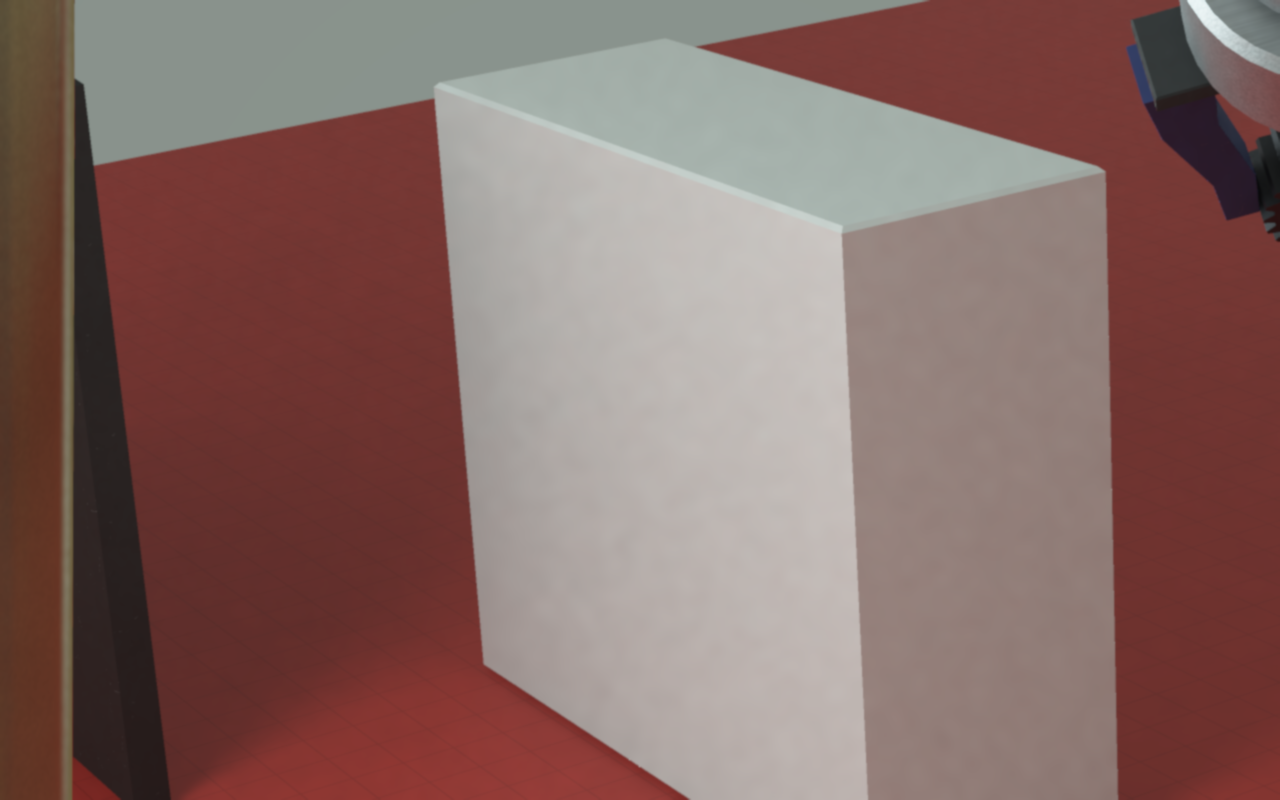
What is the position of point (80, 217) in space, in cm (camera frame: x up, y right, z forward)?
(14.3, -43.9, 257.6)

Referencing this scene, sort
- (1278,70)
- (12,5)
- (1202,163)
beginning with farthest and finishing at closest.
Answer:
(1202,163)
(1278,70)
(12,5)

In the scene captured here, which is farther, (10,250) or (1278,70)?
(1278,70)

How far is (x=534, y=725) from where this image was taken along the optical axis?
2.85 m

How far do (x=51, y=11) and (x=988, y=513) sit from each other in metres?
2.09

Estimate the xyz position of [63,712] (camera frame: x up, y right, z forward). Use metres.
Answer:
(-0.038, -0.070, 0.398)

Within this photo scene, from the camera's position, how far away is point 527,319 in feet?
9.03

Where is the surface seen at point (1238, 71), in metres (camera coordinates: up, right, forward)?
(0.070, 0.127, 0.696)

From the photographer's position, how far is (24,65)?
372mm

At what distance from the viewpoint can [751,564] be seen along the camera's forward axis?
2.51 metres

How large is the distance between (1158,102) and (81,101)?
6.291 feet

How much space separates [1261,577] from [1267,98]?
242.0 centimetres

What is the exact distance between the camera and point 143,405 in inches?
148.20

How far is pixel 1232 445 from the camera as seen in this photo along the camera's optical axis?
3.41 m

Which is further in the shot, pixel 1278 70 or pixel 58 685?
pixel 1278 70

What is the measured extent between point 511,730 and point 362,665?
0.710 feet

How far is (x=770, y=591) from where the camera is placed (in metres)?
2.50

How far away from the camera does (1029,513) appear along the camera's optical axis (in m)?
2.45

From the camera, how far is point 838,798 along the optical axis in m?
2.48

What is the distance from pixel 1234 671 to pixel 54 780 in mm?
2550

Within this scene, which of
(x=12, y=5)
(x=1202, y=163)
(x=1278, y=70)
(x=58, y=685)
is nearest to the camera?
(x=12, y=5)

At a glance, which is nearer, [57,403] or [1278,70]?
[57,403]

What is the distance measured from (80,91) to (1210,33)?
6.381ft
